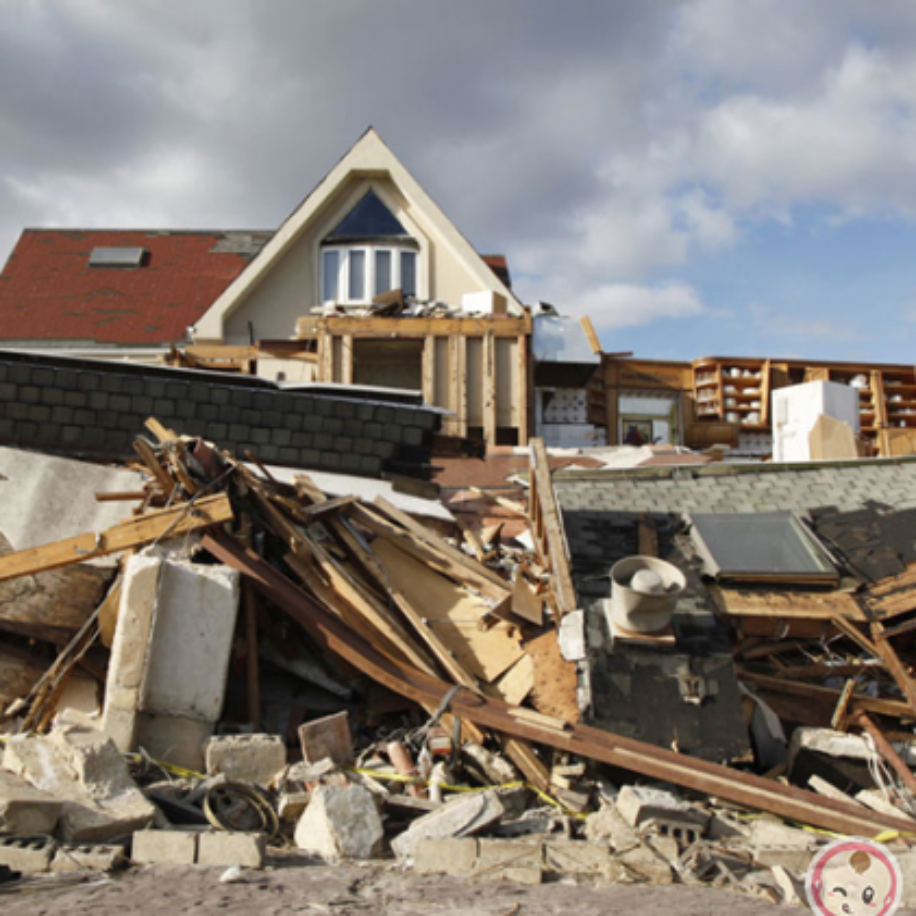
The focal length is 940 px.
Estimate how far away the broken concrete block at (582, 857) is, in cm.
520.3
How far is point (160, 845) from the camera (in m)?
4.969
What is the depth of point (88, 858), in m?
4.836
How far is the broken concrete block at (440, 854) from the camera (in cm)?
507.8
